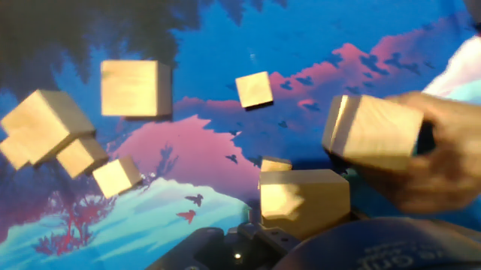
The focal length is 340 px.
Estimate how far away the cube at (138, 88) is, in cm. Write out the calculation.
Real size ≈ 6.5 cm
Endpoints: (101, 88), (170, 88)
Size in pixels = 170 - 101 = 69 px
Distance = focal length * real size / size in pixels = 340 * 6.5 / 69 = 32.0 cm
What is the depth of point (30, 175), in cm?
37.3
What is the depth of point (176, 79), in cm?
35.5
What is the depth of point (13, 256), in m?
0.38
